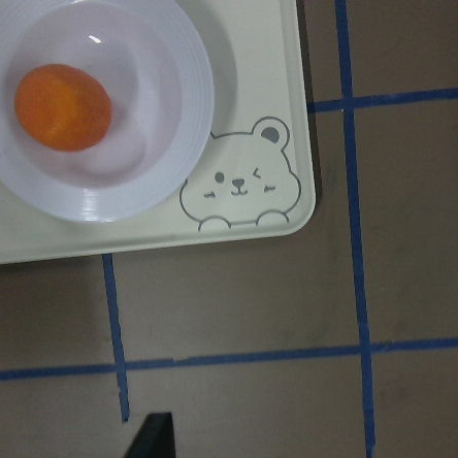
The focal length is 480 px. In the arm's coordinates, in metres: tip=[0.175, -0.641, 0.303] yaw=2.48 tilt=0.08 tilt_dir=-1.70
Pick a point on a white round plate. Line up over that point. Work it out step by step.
White round plate: pixel (142, 48)
Going straight down, the gripper lands at: (308, 293)
Offset right in the image ≈ -0.149 m
Offset up in the image ≈ 0.232 m
Image right, in the arm's axes = (cos(yaw), sin(yaw)) = (cos(2.48), sin(2.48)) = (-0.789, 0.614)
Image up, in the arm's axes = (-sin(yaw), cos(yaw)) = (-0.614, -0.789)
Move = offset right × image right + offset up × image up = -0.149 × (-0.789, 0.614) + 0.232 × (-0.614, -0.789) = (-0.025, -0.275) m
Target = tip + move = (0.175, -0.641) + (-0.025, -0.275) = (0.150, -0.916) m
Length of the move = √((-0.025)² + (-0.275)²) = 0.276 m
Lined up before the move (within 0.02 m)? 0.276 ≥ 0.02, so no
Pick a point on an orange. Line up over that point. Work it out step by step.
Orange: pixel (63, 107)
Going straight down, the gripper lands at: (308, 293)
Offset right in the image ≈ -0.198 m
Offset up in the image ≈ 0.166 m
Image right, in the arm's axes = (cos(yaw), sin(yaw)) = (cos(2.48), sin(2.48)) = (-0.789, 0.614)
Image up, in the arm's axes = (-sin(yaw), cos(yaw)) = (-0.614, -0.789)
Move = offset right × image right + offset up × image up = -0.198 × (-0.789, 0.614) + 0.166 × (-0.614, -0.789) = (0.054, -0.253) m
Target = tip + move = (0.175, -0.641) + (0.054, -0.253) = (0.229, -0.894) m
Length of the move = √(0.054² + (-0.253)²) = 0.259 m
Lined up before the move (within 0.02 m)? 0.259 ≥ 0.02, so no
